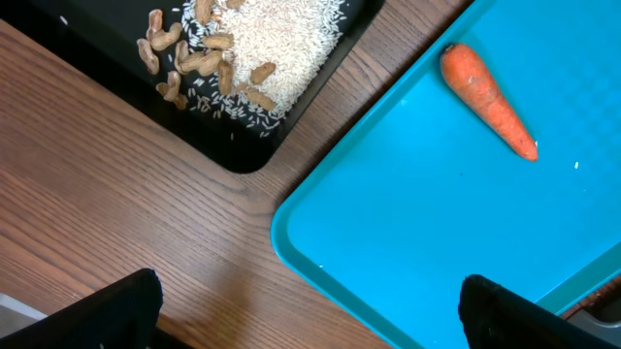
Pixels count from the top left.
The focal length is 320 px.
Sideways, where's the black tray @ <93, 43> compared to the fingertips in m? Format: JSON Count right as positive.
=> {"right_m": -0.178}
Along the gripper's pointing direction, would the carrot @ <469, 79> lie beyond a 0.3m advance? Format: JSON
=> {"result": false}
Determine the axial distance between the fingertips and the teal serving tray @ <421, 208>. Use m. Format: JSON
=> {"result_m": 0.189}
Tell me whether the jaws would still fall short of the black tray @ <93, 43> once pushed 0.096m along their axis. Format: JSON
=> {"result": true}
